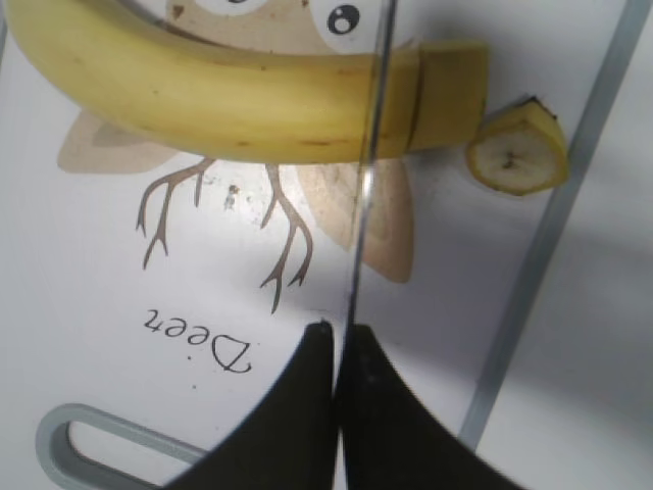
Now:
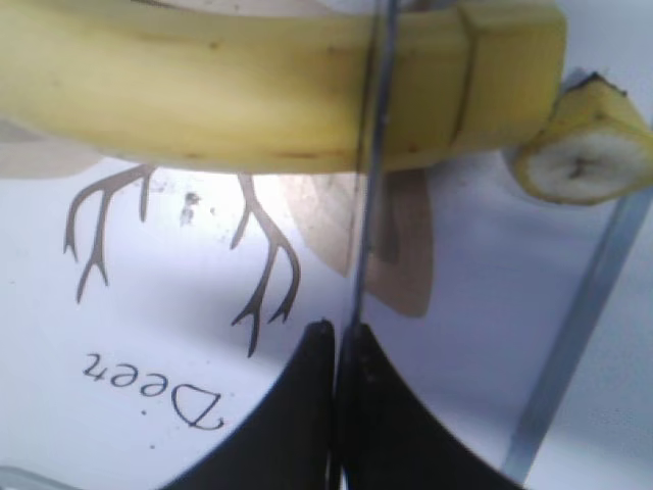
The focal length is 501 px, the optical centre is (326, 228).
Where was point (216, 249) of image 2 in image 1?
[250, 228]
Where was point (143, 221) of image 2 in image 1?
[196, 206]
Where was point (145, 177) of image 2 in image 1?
[200, 173]
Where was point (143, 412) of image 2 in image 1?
[188, 358]
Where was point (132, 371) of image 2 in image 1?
[181, 323]
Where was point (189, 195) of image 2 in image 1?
[231, 187]
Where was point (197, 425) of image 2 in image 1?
[230, 368]
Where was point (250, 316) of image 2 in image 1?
[274, 281]
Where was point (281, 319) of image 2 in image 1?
[297, 283]
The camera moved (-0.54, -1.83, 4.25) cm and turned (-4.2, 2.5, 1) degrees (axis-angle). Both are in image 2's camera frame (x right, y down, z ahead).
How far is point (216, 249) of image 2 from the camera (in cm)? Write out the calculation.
Match in image 1: (250, 228)
Lens distortion: small
With the camera's turn undone = (250, 228) rotated by (4.2, -2.5, -1) degrees = (227, 193)
Parallax in y = 193 − 249 = -56 px
Pixels from centre = 193 − 228 = -35 px
Depth = (focal length × move down − pixels from centre × move ahead) / parallax = (501 × (-1.83) − (-35) × 4.25) / (-56) = (-916.83 − (-148.75)) / (-56) = -768.08 / (-56) = 13.7 cm
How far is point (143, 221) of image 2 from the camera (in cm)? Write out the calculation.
Match in image 1: (196, 206)
Lens distortion: small
With the camera's turn undone = (196, 206) rotated by (4.2, -2.5, -1) degrees = (171, 171)
Parallax in y = 171 − 221 = -50 px
Pixels from centre = 171 − 228 = -57 px
Depth = (focal length × move down − pixels from centre × move ahead) / parallax = (501 × (-1.83) − (-57) × 4.25) / (-50) = (-916.83 − (-242.25)) / (-50) = -674.58 / (-50) = 13.5 cm
